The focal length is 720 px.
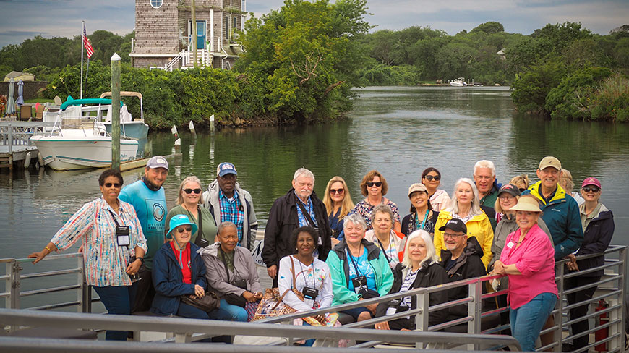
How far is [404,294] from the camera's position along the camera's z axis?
4762mm

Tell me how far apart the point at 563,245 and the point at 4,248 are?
510 inches

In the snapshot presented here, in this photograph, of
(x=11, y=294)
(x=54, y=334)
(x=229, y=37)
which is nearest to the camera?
(x=54, y=334)

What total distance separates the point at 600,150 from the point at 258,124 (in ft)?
88.6

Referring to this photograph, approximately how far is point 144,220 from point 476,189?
2971 mm

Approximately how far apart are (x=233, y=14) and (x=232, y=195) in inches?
2529

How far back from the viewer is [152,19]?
6619 centimetres

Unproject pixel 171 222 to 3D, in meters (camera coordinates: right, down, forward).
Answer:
(-1.18, 0.38, 5.96)

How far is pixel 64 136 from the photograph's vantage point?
2939 cm

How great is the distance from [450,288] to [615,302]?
2918 mm

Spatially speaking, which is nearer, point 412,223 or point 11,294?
point 11,294

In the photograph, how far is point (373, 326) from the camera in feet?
19.3

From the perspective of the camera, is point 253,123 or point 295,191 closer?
point 295,191

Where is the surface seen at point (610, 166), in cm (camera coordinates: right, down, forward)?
(1246, -41, 3038)

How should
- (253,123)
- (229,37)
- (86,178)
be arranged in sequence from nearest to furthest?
(86,178), (253,123), (229,37)

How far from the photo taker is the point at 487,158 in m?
33.2

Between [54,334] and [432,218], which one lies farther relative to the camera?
[432,218]

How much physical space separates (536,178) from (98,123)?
1874cm

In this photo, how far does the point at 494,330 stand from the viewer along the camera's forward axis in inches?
233

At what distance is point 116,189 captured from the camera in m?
5.84

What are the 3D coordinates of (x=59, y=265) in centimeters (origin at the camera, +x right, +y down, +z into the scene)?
(-491, 172, 1391)

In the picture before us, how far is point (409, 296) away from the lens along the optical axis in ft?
19.5

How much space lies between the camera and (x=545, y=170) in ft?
21.4
